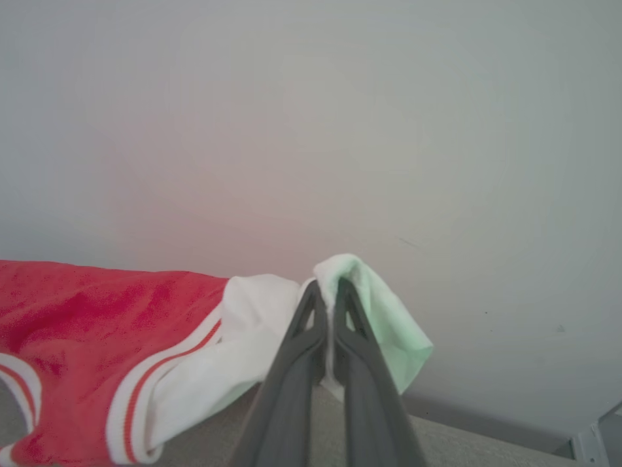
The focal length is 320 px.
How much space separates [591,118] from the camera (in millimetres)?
175

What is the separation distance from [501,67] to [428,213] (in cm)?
10.4

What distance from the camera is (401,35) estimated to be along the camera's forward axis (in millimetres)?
175

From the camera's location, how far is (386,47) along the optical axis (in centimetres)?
18.1

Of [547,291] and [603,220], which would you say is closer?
[603,220]

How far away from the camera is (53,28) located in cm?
22.3

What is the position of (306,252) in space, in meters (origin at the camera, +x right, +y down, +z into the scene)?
(-0.004, 0.017, 0.298)

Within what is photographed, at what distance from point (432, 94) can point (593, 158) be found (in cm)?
10.6

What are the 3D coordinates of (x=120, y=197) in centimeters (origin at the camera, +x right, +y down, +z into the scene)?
(-18.1, -3.4, 31.6)

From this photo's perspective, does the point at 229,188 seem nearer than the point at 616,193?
No

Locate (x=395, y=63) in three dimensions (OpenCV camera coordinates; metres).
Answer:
(0.049, -0.098, 0.185)

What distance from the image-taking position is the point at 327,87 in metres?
0.204

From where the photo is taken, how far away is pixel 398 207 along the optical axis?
0.804 ft

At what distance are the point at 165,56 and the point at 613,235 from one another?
0.328 metres

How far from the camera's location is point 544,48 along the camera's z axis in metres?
0.161

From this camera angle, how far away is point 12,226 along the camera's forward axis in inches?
15.83

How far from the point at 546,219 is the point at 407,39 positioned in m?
0.154

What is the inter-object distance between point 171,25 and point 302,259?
201 mm

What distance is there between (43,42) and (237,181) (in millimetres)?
167

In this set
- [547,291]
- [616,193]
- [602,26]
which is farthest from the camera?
[547,291]

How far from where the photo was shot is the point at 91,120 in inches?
10.55

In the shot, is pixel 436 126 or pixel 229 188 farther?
pixel 229 188

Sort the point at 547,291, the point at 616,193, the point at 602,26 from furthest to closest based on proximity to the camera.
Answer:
the point at 547,291
the point at 616,193
the point at 602,26
